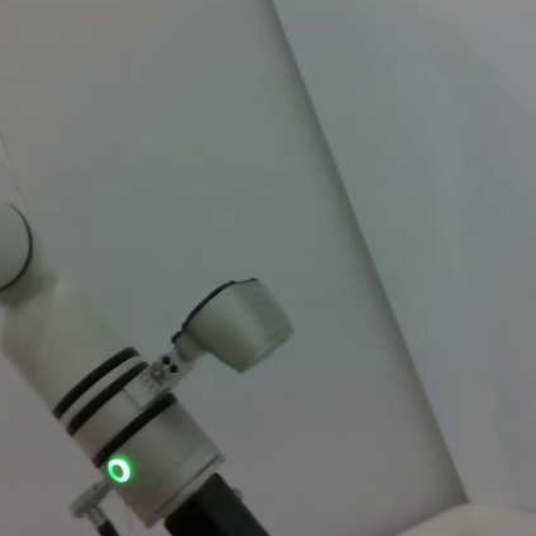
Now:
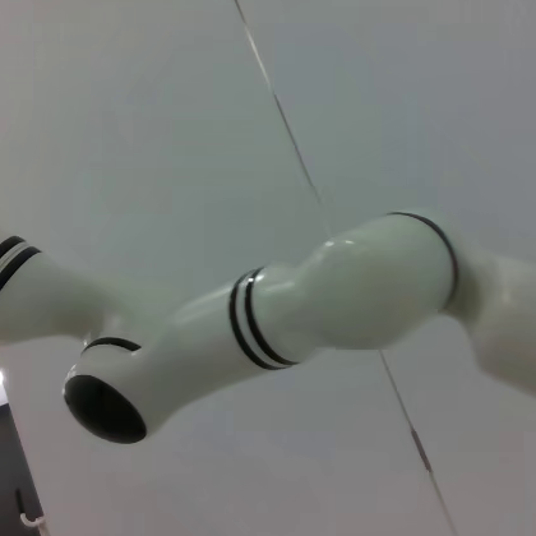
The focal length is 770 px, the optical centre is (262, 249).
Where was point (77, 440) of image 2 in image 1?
out of view
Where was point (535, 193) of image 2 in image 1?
[241, 225]
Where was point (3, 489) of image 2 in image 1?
out of view
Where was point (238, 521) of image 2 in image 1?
out of view
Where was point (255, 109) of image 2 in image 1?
out of view
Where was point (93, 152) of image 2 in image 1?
out of view
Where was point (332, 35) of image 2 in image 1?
[53, 46]
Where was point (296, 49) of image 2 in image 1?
[13, 55]
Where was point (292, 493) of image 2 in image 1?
out of view
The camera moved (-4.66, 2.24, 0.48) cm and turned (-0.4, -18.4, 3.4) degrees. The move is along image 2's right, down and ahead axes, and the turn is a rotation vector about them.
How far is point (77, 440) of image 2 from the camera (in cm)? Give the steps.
Match in image 1: out of view, so can't triangulate
Depth by eye ≈ 89.7 cm
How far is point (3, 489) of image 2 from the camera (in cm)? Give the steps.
Match in image 1: out of view, so can't triangulate
Depth by eye ≈ 346.3 cm
